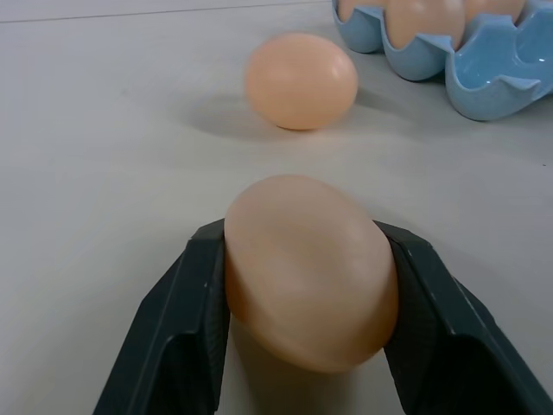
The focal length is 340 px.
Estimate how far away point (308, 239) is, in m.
0.07
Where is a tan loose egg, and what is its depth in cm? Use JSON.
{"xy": [312, 268], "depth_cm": 7.1}
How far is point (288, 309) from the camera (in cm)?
6.9
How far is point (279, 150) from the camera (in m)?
0.15
